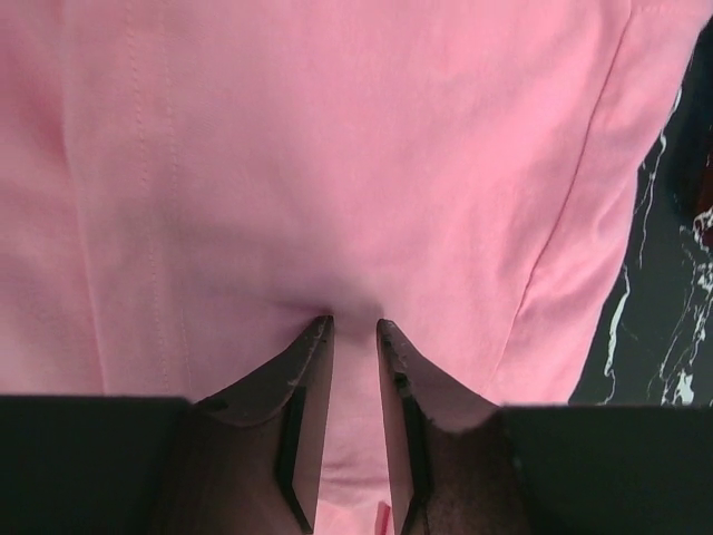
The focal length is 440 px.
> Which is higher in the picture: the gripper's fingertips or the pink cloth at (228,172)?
the pink cloth at (228,172)
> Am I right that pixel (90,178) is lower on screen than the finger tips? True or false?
false
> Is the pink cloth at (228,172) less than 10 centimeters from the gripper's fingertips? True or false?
true
